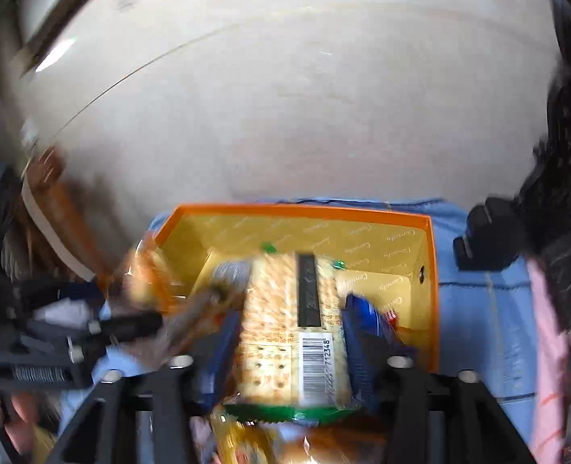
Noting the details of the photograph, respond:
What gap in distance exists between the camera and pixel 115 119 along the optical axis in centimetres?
34.6

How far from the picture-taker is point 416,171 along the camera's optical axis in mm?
308

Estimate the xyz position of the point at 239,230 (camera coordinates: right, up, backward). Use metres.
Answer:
(-0.063, 0.003, -0.336)

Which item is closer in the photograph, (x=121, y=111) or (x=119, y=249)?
(x=121, y=111)

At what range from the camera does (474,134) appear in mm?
236

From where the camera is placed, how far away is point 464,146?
25.5cm

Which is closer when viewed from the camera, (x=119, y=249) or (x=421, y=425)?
(x=421, y=425)

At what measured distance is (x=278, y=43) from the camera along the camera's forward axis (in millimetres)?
228

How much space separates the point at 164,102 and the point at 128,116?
9.3cm

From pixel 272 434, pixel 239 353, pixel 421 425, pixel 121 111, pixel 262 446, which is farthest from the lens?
pixel 121 111

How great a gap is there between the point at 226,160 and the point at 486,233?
15.11 inches

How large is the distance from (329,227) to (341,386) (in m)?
0.217

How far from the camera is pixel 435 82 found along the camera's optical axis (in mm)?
211

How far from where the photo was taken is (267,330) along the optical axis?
0.100 meters

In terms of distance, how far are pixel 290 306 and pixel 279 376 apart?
3.5cm

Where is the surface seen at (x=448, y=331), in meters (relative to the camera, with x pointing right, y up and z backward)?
(0.199, -0.117, -0.240)

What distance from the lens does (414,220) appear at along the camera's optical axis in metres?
0.236

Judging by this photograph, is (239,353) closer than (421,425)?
No

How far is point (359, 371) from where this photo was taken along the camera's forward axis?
2.89 inches

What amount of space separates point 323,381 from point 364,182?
0.312m

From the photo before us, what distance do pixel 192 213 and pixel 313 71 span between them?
0.808 ft

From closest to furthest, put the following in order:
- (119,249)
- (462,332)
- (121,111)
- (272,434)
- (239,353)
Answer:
(239,353) → (272,434) → (462,332) → (121,111) → (119,249)

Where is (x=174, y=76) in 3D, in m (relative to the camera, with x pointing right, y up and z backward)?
(-0.156, 0.222, -0.278)
